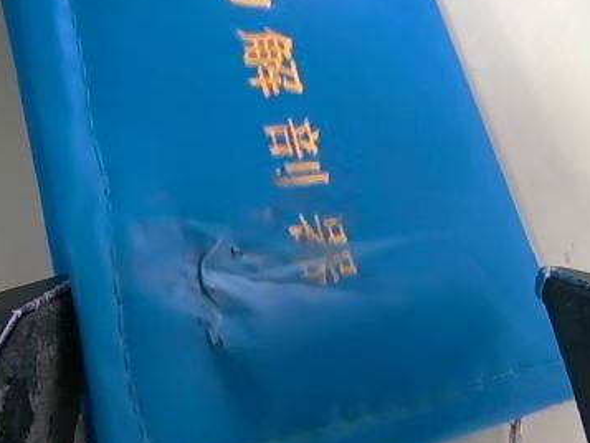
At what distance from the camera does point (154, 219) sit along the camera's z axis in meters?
0.09

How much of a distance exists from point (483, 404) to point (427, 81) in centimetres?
6.1

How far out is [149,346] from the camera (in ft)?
0.28

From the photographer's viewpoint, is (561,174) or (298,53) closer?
(298,53)

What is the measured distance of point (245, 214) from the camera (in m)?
0.10

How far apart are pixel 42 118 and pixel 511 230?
0.08 m

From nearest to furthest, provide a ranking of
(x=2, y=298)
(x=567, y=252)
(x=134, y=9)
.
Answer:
(x=2, y=298), (x=134, y=9), (x=567, y=252)

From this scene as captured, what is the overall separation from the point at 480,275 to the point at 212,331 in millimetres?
50

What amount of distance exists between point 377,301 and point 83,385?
4.5 centimetres

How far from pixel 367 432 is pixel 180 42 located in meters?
0.07

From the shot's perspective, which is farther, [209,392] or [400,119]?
[400,119]

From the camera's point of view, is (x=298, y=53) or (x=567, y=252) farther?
(x=567, y=252)

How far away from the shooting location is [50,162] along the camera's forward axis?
90 mm

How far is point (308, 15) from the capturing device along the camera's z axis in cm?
11.8

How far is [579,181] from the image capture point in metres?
0.15

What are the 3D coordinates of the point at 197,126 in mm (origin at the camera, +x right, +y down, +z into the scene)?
(-15, -15, 100)

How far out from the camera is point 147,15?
0.337 ft

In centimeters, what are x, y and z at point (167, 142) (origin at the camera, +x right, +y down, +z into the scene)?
(-1.9, -1.2, 9.7)

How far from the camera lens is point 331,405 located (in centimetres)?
9.3

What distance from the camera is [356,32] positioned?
0.12 metres

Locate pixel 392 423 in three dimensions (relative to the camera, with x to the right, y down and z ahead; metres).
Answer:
(0.014, 0.030, 0.096)

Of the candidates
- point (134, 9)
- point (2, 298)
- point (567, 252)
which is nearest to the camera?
point (2, 298)
